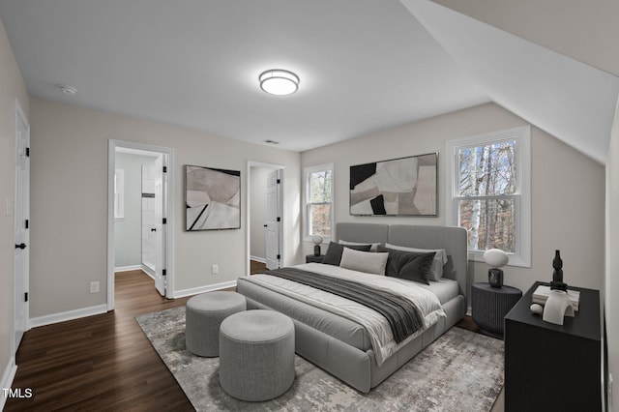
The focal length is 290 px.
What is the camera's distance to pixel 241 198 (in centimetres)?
500

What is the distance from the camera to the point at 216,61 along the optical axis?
7.98 ft

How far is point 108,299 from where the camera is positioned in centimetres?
363

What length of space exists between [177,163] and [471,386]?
4315mm

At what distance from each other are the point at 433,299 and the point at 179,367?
230 cm

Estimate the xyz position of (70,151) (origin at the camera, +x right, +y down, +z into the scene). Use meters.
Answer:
(-2.85, -0.65, 3.44)

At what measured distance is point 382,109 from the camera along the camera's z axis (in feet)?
11.7

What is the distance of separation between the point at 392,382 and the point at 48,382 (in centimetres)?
254

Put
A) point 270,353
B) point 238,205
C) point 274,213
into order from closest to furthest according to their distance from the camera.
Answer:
point 270,353 → point 238,205 → point 274,213

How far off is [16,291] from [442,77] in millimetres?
4351

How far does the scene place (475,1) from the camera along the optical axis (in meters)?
0.99

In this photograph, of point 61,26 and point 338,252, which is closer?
point 61,26

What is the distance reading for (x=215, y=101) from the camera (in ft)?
10.8

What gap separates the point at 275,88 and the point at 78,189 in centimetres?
274

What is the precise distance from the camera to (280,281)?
3135 millimetres

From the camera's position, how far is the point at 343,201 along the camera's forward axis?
16.5 feet

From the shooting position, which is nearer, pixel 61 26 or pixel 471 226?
pixel 61 26

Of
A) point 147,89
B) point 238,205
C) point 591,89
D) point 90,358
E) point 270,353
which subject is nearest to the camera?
point 591,89

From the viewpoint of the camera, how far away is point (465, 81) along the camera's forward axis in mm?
2781

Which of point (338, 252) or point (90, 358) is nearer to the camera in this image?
point (90, 358)

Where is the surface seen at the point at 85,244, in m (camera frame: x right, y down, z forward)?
(-2.74, 0.47, 3.53)

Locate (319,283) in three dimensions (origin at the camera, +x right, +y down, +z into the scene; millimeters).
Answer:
(104, 798, 2957)

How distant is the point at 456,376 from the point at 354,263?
5.59 feet
